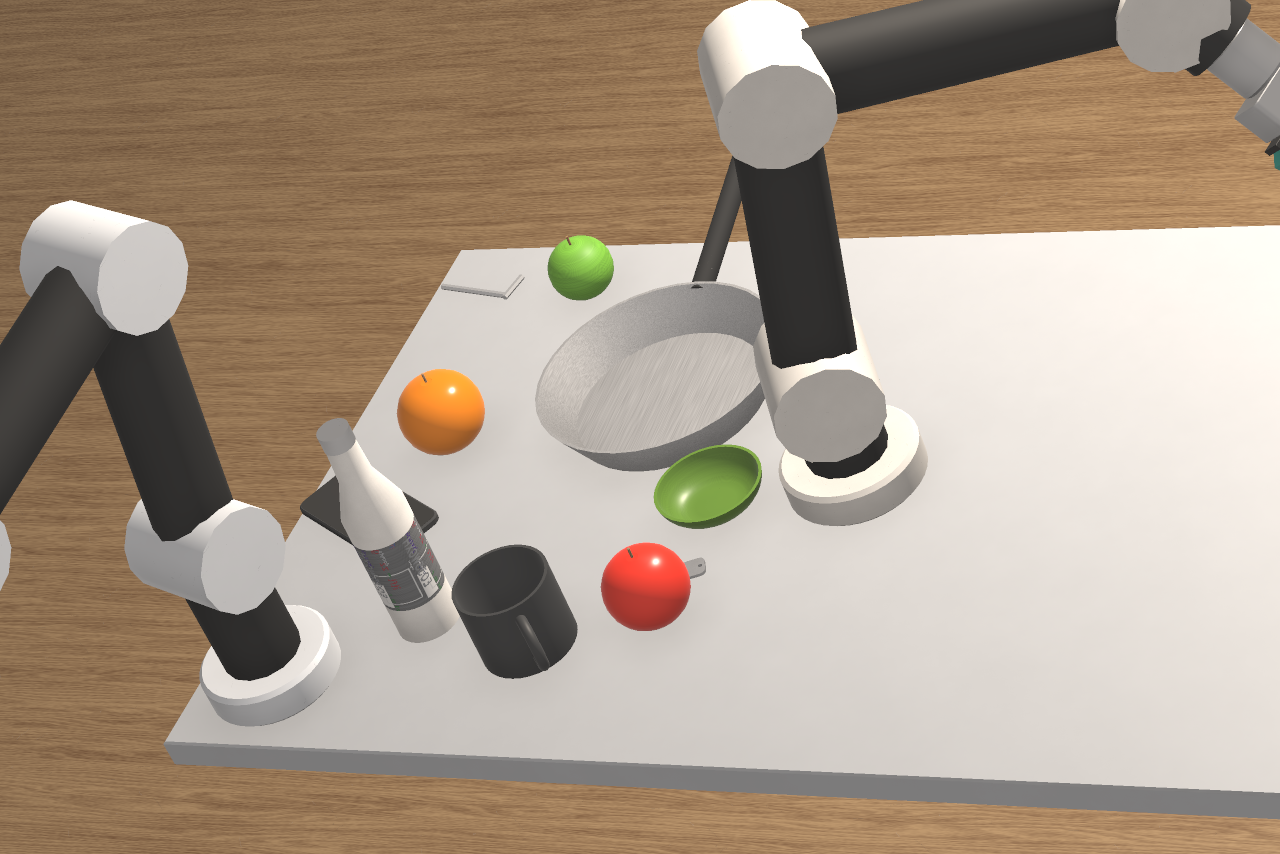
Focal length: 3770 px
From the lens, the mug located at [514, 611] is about 3.24 m away.
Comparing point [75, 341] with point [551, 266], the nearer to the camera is point [75, 341].
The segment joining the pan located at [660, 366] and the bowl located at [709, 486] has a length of 0.20 m.
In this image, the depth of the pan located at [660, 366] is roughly 3.56 m.
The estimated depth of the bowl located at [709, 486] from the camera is 3.39 m.
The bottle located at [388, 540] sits 3.30 m from the camera.
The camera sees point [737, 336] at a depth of 3.55 m.
